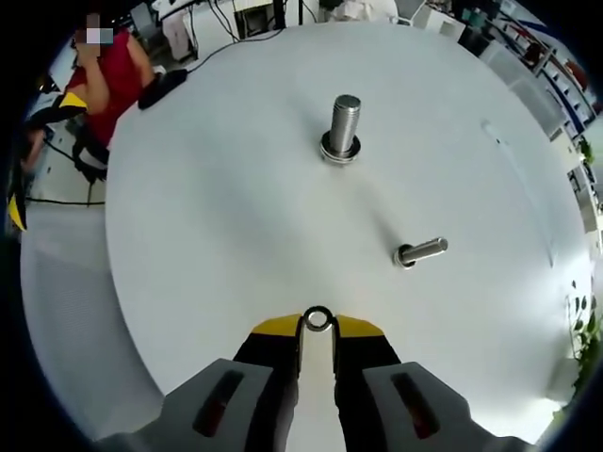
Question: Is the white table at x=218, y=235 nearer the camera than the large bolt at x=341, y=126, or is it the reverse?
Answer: The large bolt is closer to the camera.

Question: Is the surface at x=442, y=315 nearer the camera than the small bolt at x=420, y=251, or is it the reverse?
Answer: The small bolt at x=420, y=251 is closer to the camera.

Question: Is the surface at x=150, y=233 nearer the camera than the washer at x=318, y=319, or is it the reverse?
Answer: The washer at x=318, y=319 is closer to the camera.

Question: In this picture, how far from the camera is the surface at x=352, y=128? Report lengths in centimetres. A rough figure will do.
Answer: The depth is 14 centimetres.

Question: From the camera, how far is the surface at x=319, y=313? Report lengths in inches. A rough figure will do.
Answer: The surface at x=319, y=313 sits about 5 inches away.

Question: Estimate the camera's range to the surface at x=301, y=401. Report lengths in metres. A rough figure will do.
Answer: Close to 0.13 metres.

